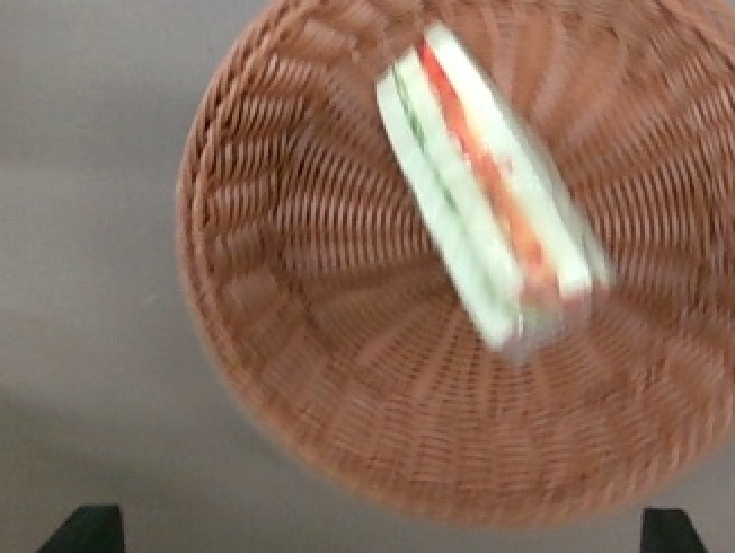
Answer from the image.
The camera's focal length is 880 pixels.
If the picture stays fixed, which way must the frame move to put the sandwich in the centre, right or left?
Right.
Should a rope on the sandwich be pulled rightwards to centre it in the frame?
No.
